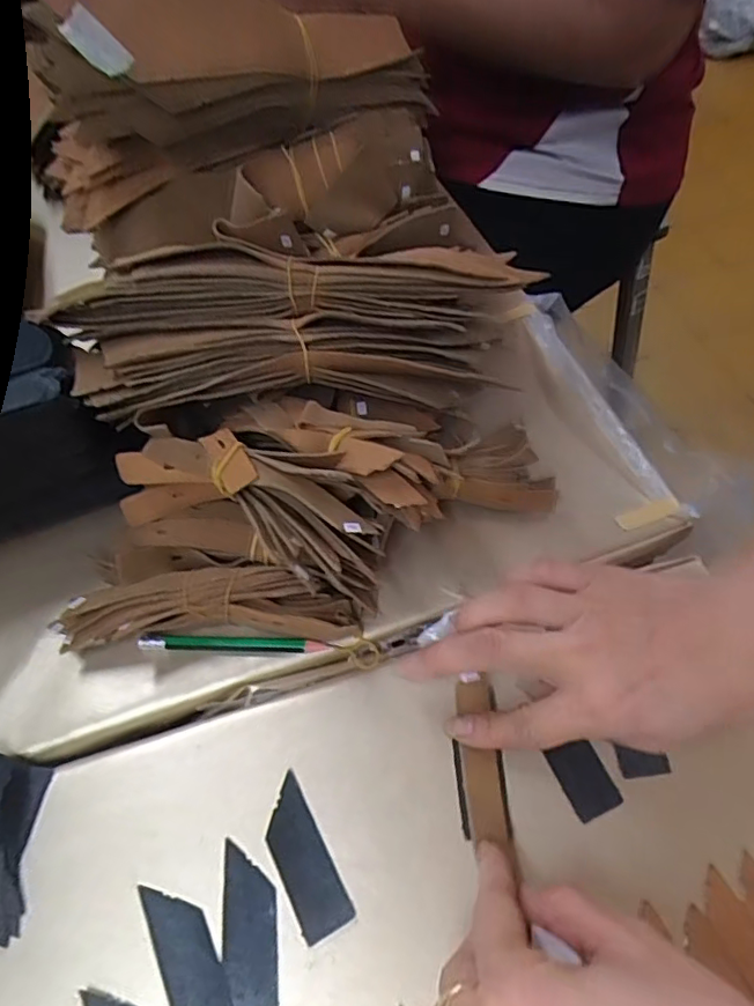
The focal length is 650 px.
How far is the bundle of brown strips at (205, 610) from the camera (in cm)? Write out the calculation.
Edges: (56, 621), (350, 606)
Physical size across the line of sight ~ 15.3 cm
Apparent size = sqrt((350 - 56)**2 + (621 - 606)**2) = 294 px
Distance = focal length * physical size / apparent size = 650 * 15.3 / 294 = 33.8 cm
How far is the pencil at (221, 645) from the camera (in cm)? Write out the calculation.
Edges: (137, 642), (326, 647)
Physical size across the line of sight ~ 9.9 cm
Apparent size = sqrt((326 - 137)**2 + (647 - 642)**2) = 189 px
Distance = focal length * physical size / apparent size = 650 * 9.9 / 189 = 34.0 cm
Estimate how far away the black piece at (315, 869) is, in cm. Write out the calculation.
Edges: (282, 782), (346, 925)
Physical size across the line of sight ~ 6.9 cm
Apparent size = sqrt((346 - 282)**2 + (925 - 782)**2) = 157 px
Distance = focal length * physical size / apparent size = 650 * 6.9 / 157 = 28.6 cm
